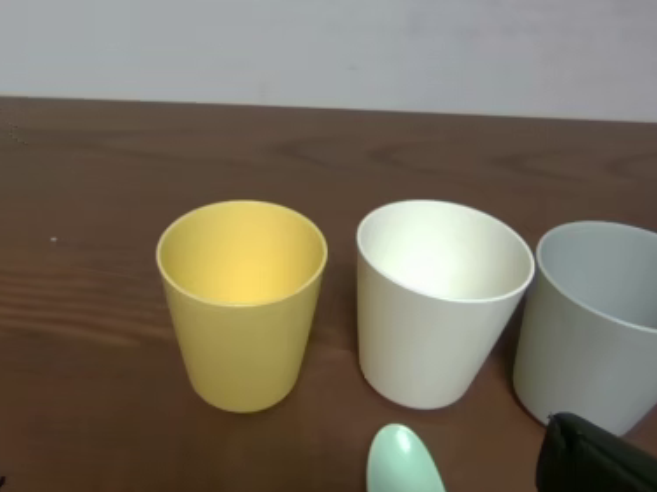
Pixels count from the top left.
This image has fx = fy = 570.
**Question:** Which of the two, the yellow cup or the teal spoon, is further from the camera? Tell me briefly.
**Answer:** The yellow cup is deeper.

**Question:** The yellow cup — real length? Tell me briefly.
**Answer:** 4.0 inches.

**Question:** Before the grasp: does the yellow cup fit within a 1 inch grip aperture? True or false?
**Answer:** false

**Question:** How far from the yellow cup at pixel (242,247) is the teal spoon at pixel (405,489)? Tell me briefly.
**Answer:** Just about 5.3 inches.

